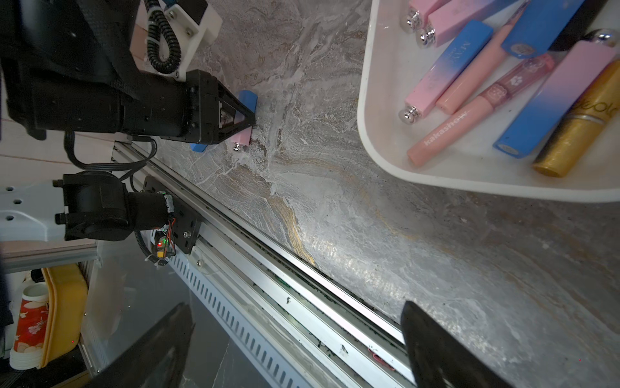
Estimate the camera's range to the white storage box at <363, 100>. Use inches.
Maybe 6.5 in.
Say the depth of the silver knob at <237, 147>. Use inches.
About 13.1 in.
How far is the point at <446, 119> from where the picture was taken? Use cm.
Close to 18.3 cm.
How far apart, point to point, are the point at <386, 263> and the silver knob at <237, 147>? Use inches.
~9.9 in
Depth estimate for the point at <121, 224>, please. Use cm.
It's about 31.1 cm away.
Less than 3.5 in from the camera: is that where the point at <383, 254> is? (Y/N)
N.
